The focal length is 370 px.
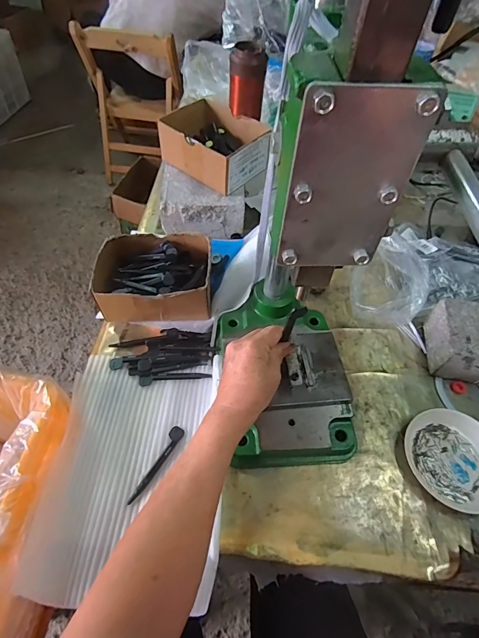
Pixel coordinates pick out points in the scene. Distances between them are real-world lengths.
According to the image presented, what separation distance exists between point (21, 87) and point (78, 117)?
0.393m

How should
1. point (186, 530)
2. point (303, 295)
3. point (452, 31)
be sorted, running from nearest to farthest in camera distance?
point (186, 530) → point (303, 295) → point (452, 31)

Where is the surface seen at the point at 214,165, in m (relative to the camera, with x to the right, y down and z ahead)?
(-0.040, -0.242, 0.585)

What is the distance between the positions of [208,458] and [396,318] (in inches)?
14.86

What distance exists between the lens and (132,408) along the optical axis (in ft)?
1.550

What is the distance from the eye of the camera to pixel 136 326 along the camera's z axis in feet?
1.799

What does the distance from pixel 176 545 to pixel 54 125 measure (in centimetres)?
215.1

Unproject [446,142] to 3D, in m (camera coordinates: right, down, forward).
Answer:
(0.149, -0.127, 0.270)

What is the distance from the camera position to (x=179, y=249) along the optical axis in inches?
23.12

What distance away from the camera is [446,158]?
0.898 feet

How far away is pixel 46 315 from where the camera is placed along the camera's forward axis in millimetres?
1195

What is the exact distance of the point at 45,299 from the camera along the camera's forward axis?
4.024 feet

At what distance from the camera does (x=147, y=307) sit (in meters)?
0.520

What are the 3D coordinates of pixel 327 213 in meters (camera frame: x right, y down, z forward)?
(0.060, -0.073, 0.256)

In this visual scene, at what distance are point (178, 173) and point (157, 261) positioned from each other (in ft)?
0.602

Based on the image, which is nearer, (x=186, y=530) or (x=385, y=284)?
(x=186, y=530)

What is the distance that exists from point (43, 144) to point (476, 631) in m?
2.275

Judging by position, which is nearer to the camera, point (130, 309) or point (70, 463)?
point (70, 463)

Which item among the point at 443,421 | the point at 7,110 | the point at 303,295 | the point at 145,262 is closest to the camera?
the point at 303,295

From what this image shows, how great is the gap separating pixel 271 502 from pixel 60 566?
0.738 feet

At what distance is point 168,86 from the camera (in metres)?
1.366

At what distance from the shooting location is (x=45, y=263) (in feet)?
4.300

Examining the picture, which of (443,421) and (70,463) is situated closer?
(70,463)
